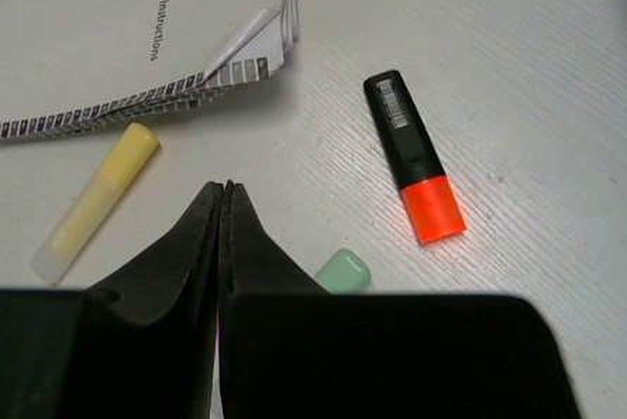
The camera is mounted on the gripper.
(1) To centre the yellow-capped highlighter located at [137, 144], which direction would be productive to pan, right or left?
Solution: left
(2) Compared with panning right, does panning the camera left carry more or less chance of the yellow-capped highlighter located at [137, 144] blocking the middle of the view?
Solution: more
